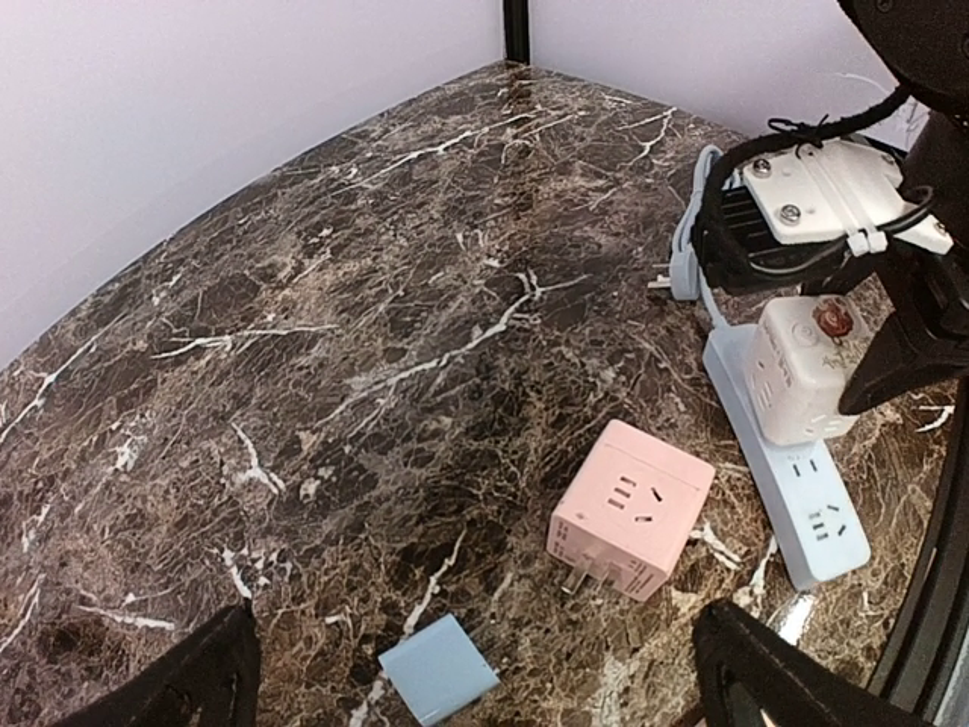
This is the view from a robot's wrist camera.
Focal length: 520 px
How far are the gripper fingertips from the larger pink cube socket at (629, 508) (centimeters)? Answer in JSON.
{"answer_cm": 14.0}
